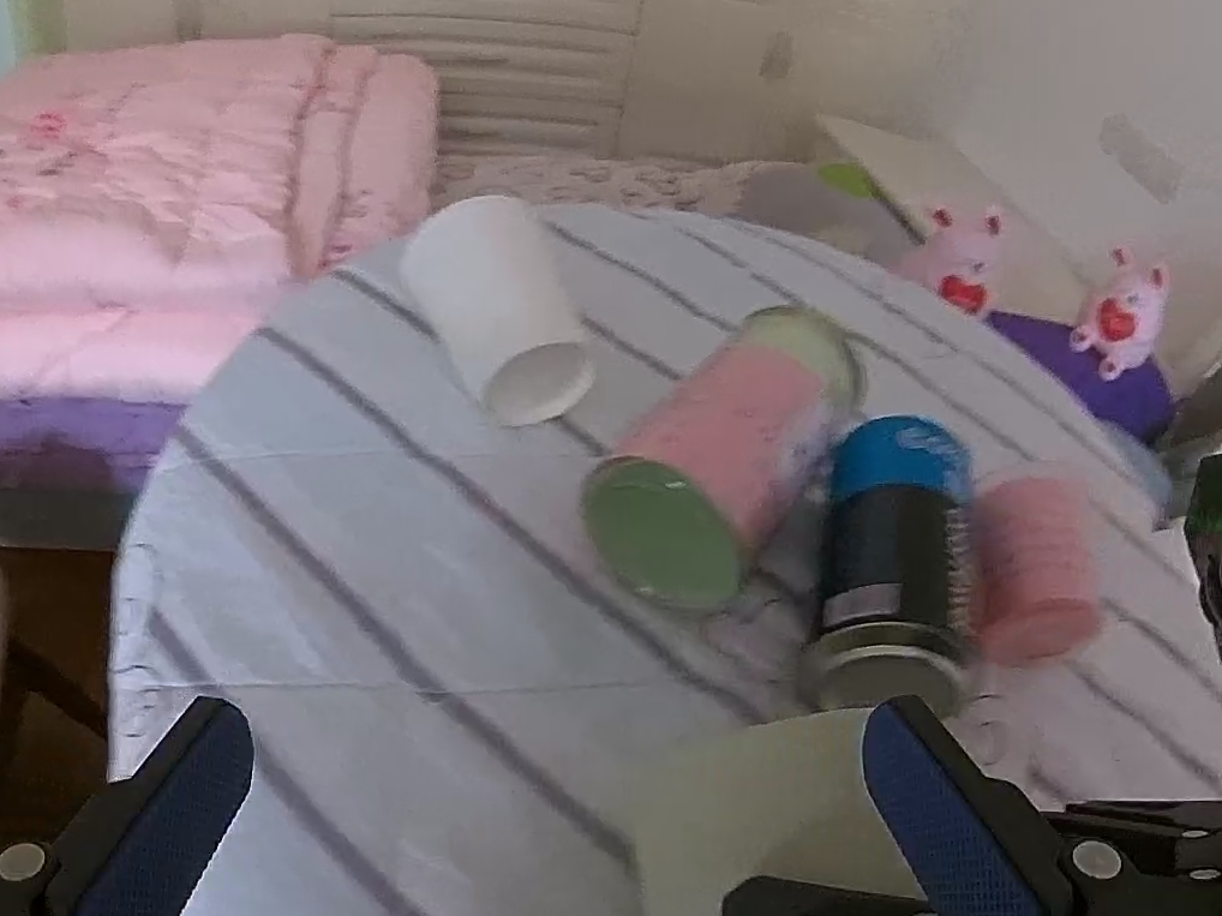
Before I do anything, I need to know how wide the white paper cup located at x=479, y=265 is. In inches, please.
roughly 2 in
